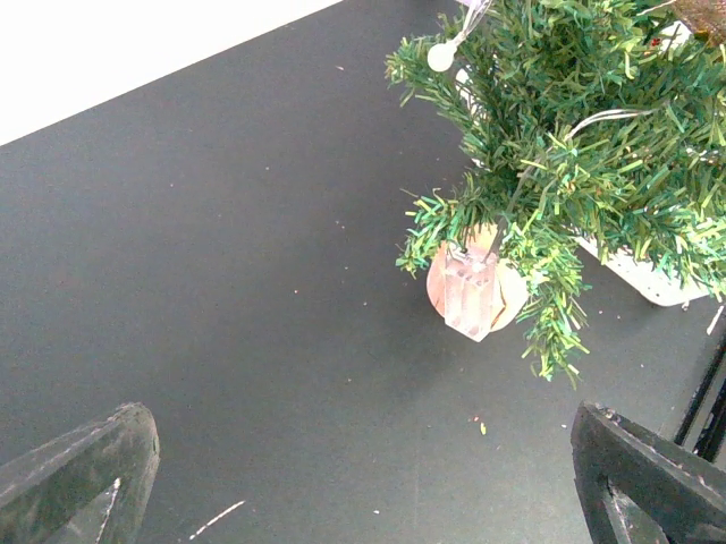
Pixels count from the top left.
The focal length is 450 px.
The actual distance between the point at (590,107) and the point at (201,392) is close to thirty-four centimetres.
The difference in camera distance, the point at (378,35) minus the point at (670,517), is sixty-three centimetres.
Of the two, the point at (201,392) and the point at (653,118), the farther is the point at (201,392).
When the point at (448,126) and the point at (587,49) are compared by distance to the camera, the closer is the point at (587,49).
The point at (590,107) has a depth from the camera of twenty centimetres.
